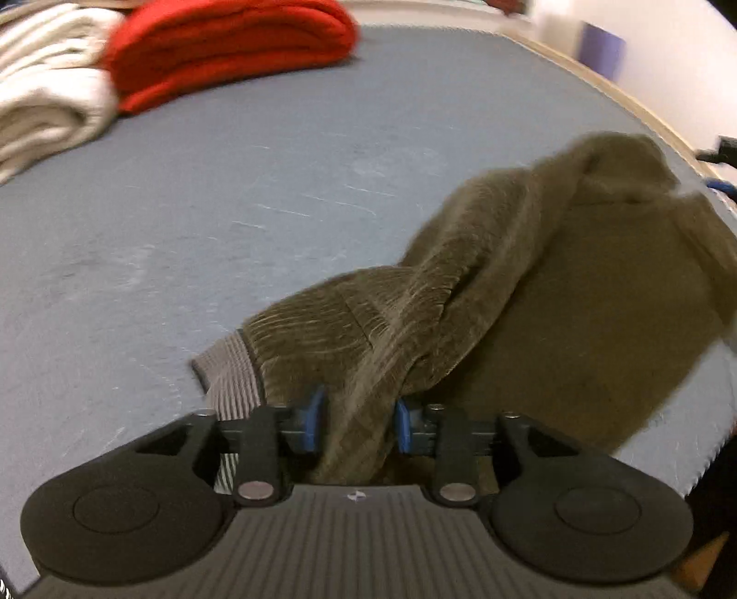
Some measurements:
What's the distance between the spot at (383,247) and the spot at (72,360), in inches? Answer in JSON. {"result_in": 13}
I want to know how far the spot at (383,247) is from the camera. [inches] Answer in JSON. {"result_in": 12}
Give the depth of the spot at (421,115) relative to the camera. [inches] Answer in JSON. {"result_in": 18}
